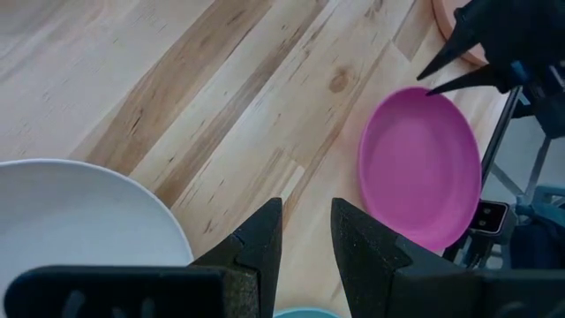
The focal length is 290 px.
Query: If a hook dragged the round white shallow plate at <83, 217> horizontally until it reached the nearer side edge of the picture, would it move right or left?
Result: left
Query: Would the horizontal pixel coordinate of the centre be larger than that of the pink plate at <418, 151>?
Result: no
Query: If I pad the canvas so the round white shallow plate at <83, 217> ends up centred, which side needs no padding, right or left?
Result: right
